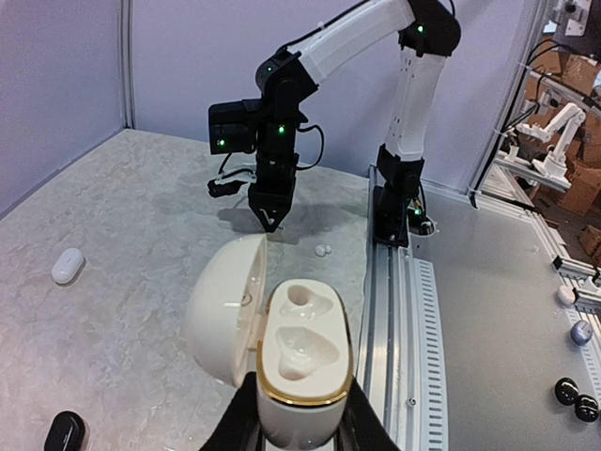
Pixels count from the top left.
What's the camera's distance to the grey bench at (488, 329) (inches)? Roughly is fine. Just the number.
17
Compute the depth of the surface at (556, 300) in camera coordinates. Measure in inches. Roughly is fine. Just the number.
20
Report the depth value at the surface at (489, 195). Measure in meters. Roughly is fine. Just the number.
0.83
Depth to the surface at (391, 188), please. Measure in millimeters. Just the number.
587
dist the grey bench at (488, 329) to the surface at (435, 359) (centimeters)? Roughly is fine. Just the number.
13
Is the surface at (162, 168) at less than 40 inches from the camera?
yes
